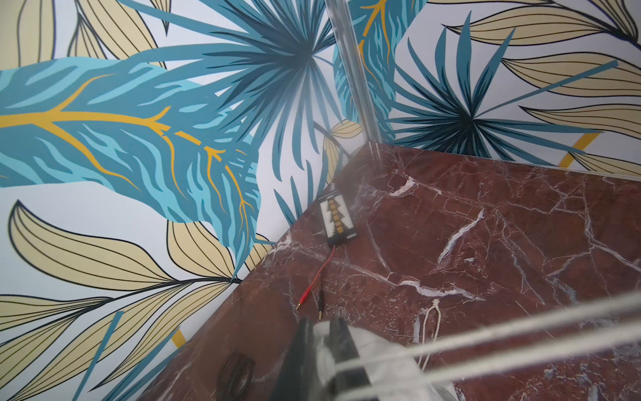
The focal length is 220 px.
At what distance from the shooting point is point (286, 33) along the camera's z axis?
472mm

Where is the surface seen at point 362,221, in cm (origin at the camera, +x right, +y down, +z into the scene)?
(9.3, 4.6, 49.4)

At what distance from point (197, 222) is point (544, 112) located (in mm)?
678

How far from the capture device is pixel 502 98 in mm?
439

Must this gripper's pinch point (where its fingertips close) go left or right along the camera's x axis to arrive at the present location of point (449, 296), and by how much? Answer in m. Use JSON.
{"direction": "right", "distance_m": 0.194}

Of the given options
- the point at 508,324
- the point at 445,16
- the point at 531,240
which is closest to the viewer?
the point at 508,324

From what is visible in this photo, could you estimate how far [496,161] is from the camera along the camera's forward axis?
46.2cm

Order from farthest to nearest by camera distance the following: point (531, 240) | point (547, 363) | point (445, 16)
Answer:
point (445, 16) > point (531, 240) > point (547, 363)

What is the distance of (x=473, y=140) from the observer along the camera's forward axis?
53.4 cm

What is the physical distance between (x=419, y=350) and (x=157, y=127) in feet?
1.656

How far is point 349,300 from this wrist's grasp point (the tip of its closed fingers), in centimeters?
32.2

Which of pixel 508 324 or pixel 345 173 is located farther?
pixel 345 173

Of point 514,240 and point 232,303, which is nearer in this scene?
point 514,240

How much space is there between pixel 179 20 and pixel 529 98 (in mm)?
613

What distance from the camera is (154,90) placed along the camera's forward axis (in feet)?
1.147

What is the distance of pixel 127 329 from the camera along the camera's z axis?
39.5 centimetres

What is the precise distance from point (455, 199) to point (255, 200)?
0.419 meters

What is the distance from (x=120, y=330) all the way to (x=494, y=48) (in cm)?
80.3

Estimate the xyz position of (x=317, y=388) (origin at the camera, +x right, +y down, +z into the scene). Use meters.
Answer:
(-0.001, 0.055, 0.070)

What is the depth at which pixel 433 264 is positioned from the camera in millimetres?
378

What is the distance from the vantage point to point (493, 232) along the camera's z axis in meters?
0.375

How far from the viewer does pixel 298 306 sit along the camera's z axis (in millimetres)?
419

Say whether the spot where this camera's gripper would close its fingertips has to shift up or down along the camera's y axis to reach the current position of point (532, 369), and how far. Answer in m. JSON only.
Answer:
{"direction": "down", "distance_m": 0.133}

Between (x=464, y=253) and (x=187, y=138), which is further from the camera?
(x=187, y=138)

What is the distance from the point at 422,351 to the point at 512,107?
0.453 metres

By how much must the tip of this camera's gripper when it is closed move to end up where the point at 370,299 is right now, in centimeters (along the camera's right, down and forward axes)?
(8.5, 10.8, 28.4)

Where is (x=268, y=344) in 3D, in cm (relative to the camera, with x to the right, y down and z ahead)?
(-9.0, 23.9, 39.5)
